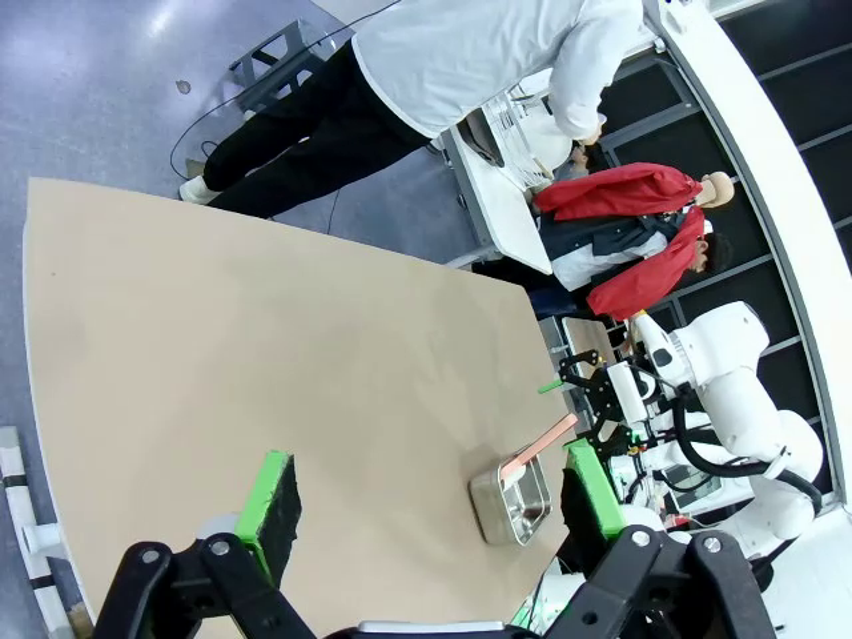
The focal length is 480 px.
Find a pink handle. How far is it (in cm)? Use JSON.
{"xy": [569, 420], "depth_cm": 66.6}
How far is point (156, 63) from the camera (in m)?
1.494
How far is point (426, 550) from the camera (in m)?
0.534
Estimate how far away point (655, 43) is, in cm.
391.1
